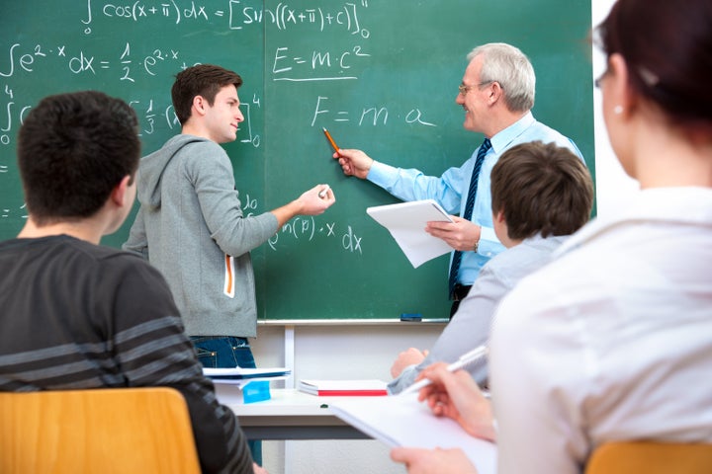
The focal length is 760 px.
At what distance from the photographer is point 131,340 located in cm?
134

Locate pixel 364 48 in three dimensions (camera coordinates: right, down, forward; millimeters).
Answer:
(38, -852, 3447)

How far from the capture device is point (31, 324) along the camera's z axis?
1332 mm

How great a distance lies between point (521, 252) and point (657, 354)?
1193 mm

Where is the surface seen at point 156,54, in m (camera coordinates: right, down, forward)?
(-0.91, -0.83, 3.48)

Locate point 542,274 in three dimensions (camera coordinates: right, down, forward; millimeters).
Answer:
(187, 37, 765)

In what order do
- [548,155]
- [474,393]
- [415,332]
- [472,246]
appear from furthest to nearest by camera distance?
[415,332]
[472,246]
[548,155]
[474,393]

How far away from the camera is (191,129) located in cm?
322

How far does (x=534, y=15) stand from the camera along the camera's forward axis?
343cm

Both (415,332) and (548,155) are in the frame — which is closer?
(548,155)

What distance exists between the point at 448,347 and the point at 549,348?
3.79 ft

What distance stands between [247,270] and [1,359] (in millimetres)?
1833

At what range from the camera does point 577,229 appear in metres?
2.03

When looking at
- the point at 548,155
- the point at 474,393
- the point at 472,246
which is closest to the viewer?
the point at 474,393

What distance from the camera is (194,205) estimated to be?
3.01m

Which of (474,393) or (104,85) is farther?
(104,85)

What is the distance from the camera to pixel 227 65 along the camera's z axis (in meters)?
3.46

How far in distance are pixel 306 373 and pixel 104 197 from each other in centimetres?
214

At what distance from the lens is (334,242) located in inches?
134

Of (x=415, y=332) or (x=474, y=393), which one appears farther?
(x=415, y=332)

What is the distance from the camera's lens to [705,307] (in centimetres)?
75

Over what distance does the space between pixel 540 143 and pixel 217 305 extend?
148 cm

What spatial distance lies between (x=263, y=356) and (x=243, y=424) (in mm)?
1328
